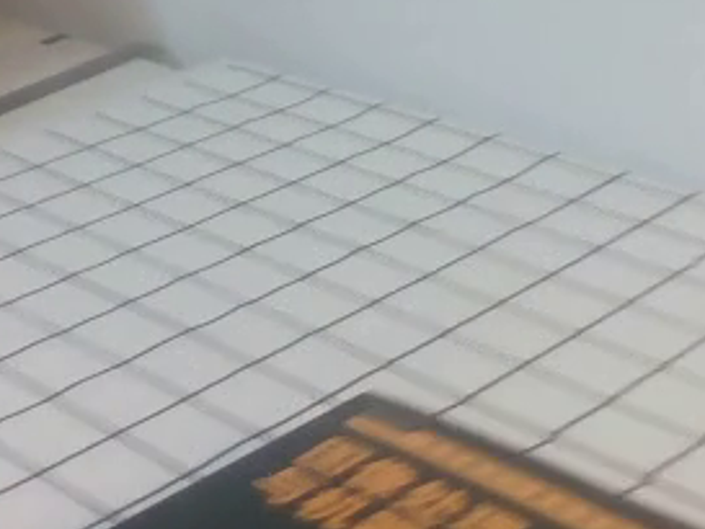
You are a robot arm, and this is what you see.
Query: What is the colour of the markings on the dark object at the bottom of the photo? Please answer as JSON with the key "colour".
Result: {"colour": "orange"}
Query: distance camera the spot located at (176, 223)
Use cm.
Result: About 88.9 cm
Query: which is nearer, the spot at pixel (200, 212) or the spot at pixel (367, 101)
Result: The spot at pixel (200, 212)
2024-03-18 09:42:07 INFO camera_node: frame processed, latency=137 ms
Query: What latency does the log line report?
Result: The log line reports a latency of 137 ms.
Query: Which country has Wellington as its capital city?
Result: New Zealand
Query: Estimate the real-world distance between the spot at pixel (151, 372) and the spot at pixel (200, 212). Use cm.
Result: About 19.0 cm
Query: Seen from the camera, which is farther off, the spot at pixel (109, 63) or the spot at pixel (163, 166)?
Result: The spot at pixel (109, 63)
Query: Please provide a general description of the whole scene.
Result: The photo shows a pale surface covered with a grid of crossing lines, seen at an angle. A dark object with bright, blurred markings is partly visible at the bottom edge, and a plain, light area lies behind the grid.
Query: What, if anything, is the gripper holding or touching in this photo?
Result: No gripper is visible in the photo, so nothing can be seen being held or touched by one.
